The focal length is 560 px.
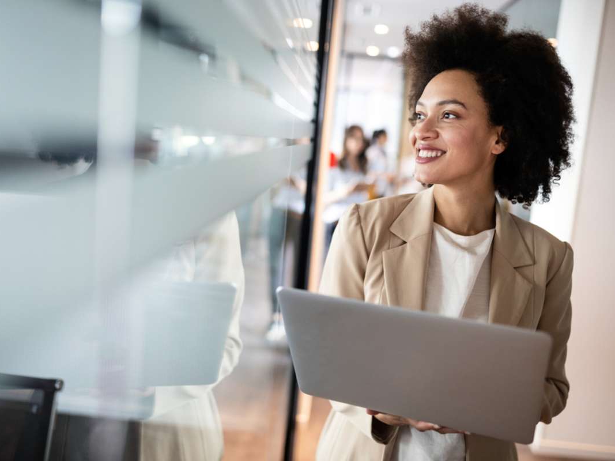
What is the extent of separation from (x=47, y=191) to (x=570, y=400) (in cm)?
356

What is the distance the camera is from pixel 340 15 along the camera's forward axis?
10.8 feet

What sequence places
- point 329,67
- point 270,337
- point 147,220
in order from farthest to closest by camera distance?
1. point 329,67
2. point 270,337
3. point 147,220

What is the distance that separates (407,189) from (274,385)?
5097 mm

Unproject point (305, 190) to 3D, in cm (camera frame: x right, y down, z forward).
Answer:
(-1, -20, 278)

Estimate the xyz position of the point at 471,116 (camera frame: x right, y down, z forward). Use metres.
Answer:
(0.38, -0.27, 1.31)

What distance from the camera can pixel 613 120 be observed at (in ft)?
10.1

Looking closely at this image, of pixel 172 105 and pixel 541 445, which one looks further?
pixel 541 445

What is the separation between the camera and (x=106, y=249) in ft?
1.08

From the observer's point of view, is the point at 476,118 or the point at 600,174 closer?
the point at 476,118

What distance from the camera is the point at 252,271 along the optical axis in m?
1.17

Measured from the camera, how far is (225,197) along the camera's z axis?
26.9 inches

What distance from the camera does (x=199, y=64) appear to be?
1.74 ft

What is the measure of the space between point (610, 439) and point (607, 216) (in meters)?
1.29

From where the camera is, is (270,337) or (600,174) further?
(600,174)

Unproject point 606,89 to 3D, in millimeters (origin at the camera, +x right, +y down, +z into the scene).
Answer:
(1640, -776, 3072)

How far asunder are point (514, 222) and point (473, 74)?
0.38 metres

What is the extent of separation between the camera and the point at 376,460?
1.30 meters

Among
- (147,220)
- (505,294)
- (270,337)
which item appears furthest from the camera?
(270,337)

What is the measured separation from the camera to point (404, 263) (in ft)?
4.15

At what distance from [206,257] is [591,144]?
3074mm

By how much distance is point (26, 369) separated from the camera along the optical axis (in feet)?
0.86
